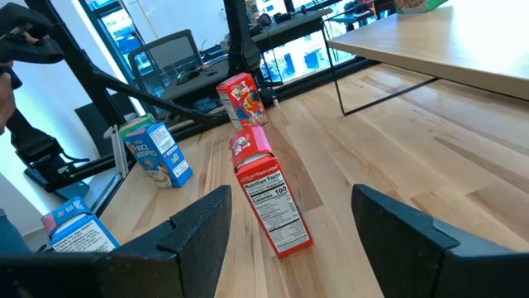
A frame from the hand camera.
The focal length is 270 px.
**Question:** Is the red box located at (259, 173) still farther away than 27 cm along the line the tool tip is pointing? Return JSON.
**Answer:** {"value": false}

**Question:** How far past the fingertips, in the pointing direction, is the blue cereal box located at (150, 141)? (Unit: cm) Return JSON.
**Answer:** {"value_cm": 34.6}

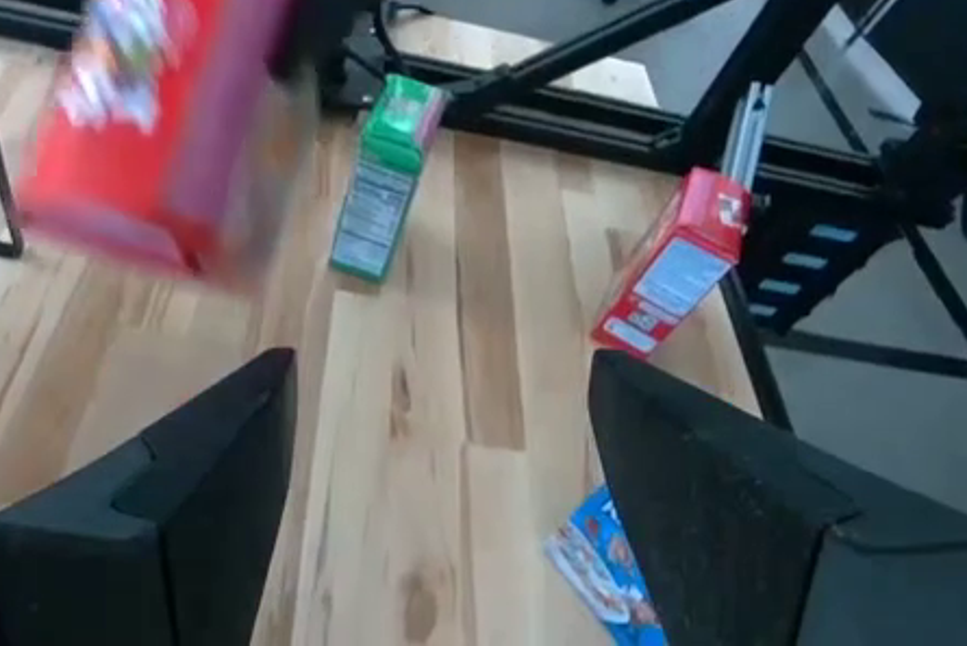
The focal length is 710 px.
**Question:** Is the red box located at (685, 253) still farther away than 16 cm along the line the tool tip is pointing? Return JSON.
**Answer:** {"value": true}

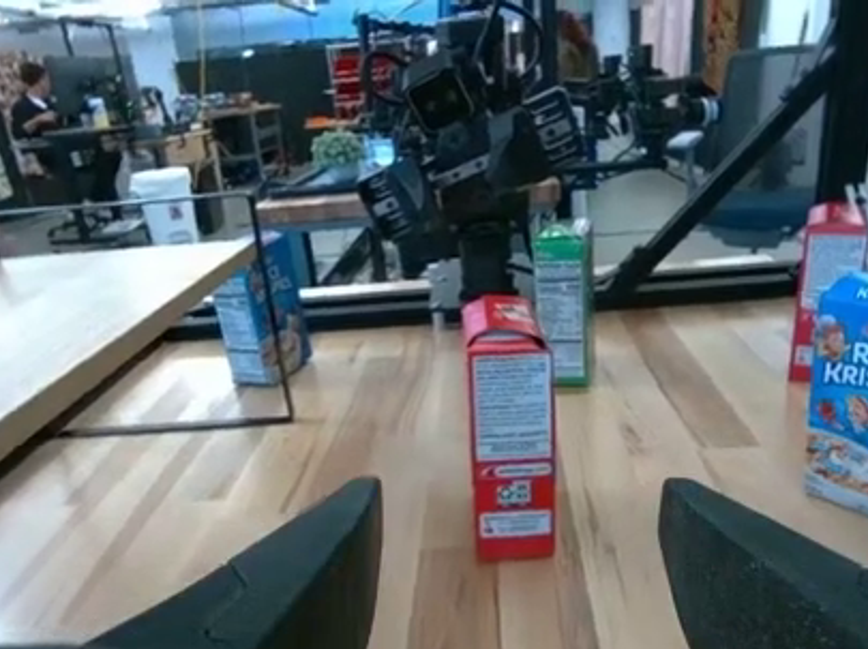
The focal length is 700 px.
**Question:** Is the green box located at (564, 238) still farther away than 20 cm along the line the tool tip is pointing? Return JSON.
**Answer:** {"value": true}

